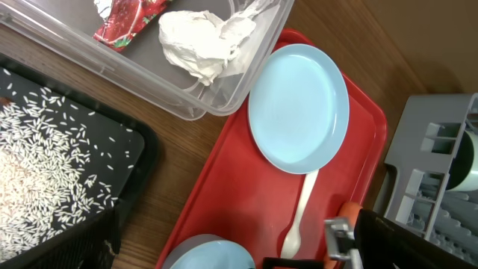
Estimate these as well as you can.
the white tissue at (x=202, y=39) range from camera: 24.0 centimetres
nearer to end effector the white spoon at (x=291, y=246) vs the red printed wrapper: the red printed wrapper
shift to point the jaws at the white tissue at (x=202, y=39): 3.7 centimetres to the left / 5.2 centimetres up
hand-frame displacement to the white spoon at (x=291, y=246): 8.0 centimetres to the right / 24.0 centimetres down / 18.4 centimetres forward
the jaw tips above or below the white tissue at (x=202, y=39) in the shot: below
